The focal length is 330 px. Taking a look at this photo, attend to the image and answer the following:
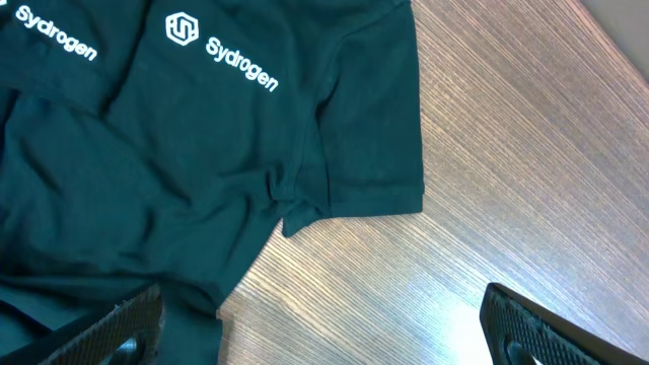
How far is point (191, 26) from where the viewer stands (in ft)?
0.778

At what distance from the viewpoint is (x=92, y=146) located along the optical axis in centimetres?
22.9

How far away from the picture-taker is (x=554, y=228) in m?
0.311

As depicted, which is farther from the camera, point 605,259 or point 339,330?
point 605,259

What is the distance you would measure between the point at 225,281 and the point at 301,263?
0.060 metres

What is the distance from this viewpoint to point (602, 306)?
32.9cm

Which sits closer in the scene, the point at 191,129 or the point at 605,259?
the point at 191,129

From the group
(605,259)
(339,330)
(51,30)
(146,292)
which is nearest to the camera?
(146,292)

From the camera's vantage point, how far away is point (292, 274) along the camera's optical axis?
0.872ft

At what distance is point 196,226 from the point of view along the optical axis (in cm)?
24.2

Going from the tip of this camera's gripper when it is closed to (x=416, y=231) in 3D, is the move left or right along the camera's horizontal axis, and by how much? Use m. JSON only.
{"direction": "right", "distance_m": 0.080}

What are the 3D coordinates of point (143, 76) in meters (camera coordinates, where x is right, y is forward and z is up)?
(-0.130, 0.233, 0.077)

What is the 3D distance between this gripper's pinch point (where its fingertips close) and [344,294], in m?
0.190

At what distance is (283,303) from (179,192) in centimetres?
11.9

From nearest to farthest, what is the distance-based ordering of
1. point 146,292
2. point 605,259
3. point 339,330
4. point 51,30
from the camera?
point 146,292, point 51,30, point 339,330, point 605,259

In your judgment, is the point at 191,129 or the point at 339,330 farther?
the point at 339,330

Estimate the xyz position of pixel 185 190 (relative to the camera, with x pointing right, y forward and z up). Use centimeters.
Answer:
(-10.3, 24.1, -0.5)

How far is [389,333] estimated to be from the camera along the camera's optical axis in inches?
11.22

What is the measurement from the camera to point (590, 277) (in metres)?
0.323

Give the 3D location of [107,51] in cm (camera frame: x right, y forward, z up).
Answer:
(-14.8, 22.2, 9.0)

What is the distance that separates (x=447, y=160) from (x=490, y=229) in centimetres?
7.7

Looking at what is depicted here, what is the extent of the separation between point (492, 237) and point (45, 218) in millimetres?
355

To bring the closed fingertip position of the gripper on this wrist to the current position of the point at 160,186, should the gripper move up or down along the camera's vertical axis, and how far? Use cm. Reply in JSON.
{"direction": "up", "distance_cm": 3.2}

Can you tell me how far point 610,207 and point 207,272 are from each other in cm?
38.2

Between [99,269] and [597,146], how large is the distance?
0.442 metres

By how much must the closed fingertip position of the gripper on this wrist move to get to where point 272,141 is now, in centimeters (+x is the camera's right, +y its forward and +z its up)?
(-3.8, 14.7, 6.5)

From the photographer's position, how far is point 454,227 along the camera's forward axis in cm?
29.1
